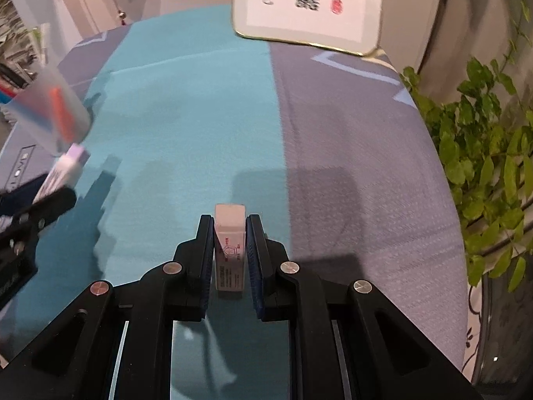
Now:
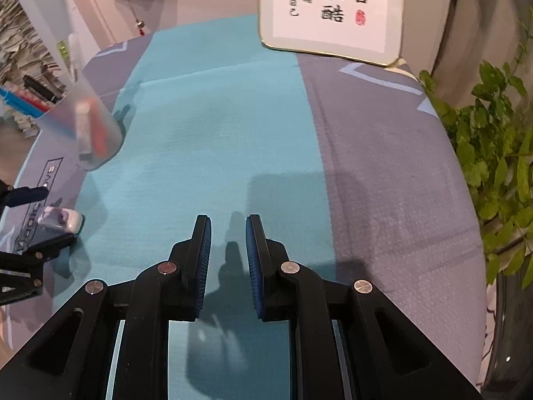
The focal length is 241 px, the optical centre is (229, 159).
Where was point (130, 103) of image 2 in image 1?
[100, 91]
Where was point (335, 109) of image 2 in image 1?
[303, 96]
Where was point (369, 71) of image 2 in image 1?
[343, 60]
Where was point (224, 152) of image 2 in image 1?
[184, 138]
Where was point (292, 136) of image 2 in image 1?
[254, 122]
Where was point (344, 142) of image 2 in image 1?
[309, 130]
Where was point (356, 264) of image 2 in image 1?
[316, 259]
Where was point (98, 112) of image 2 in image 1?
[66, 98]
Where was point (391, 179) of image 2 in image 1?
[360, 170]
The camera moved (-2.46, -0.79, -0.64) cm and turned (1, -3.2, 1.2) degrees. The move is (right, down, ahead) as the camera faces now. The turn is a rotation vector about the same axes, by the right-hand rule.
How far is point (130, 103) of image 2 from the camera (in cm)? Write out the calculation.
In image 1: (100, 91)
Lens distortion: too large to triangulate
Estimated depth ≈ 29.7 cm
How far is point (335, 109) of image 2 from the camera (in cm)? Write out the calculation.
In image 1: (303, 96)
Lens distortion: too large to triangulate
Estimated depth ≈ 22.1 cm
